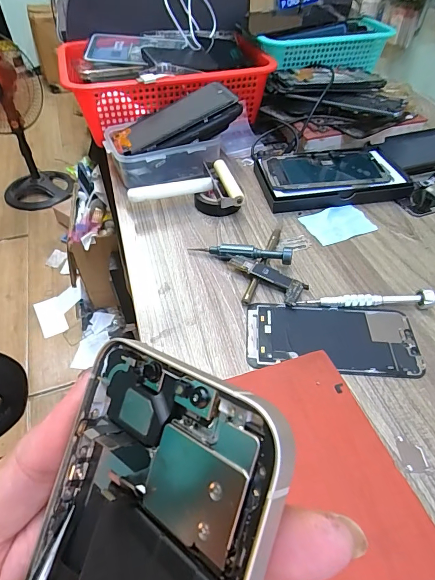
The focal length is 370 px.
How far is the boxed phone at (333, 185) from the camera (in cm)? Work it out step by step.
Edge pixels: (260, 188), (403, 172)
True span parallel to the image plane: about 18.4 cm
Span in pixels = sqrt((403 - 260)^2 + (188 - 172)^2) = 144 px
Depth = focal length * true span / span in pixels = 370 * 18.4 / 144 = 47.3 cm
